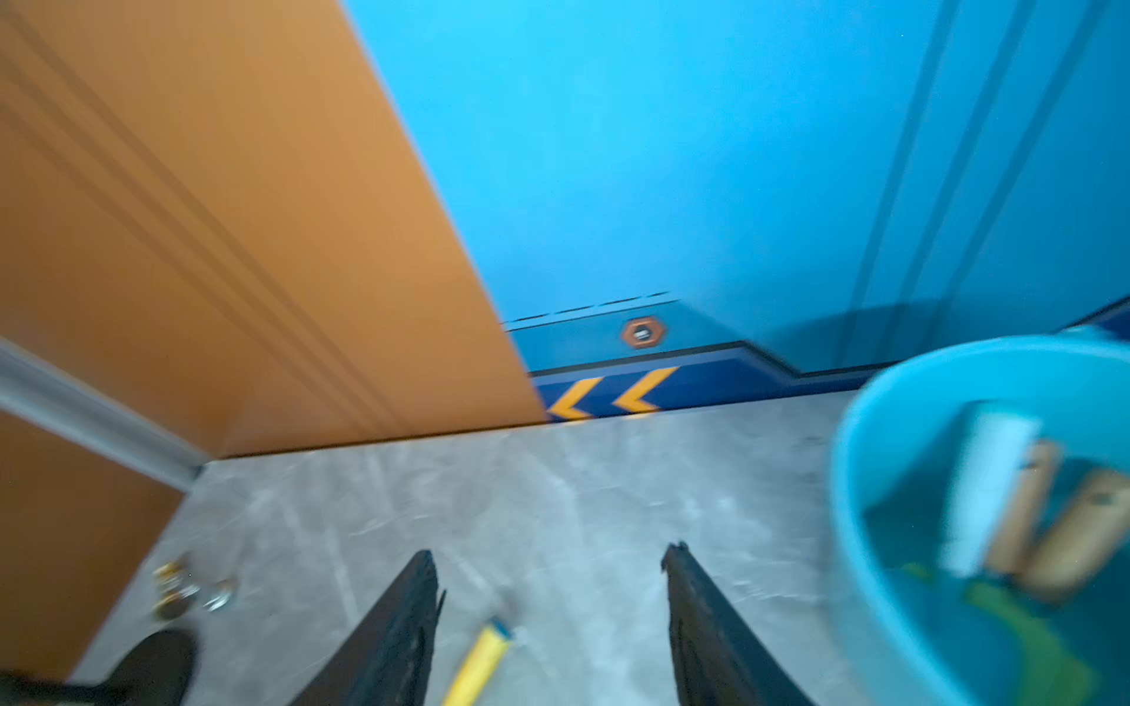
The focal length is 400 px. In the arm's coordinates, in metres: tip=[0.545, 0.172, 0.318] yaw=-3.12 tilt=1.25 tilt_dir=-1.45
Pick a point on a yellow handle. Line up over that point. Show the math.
Yellow handle: pixel (492, 643)
Going straight down, the gripper lands at: (672, 700)
Offset right in the picture ~ -0.135 m
Offset up in the picture ~ 0.033 m
Picture right, in the arm's axes = (cos(yaw), sin(yaw)) = (cos(-3.12), sin(-3.12)) = (-1.000, -0.022)
Picture up, in the arm's axes = (-sin(yaw), cos(yaw)) = (0.022, -1.000)
Move = offset right * picture right + offset up * picture up = -0.135 * (-1.000, -0.022) + 0.033 * (0.022, -1.000) = (0.136, -0.030) m
New position = tip + move = (0.545, 0.172) + (0.136, -0.030) = (0.681, 0.142) m
Distance to move = sqrt(0.136**2 + (-0.030)**2) = 0.139 m
Lined up to begin with (within 0.02 m)? 0.139 >= 0.02, so no
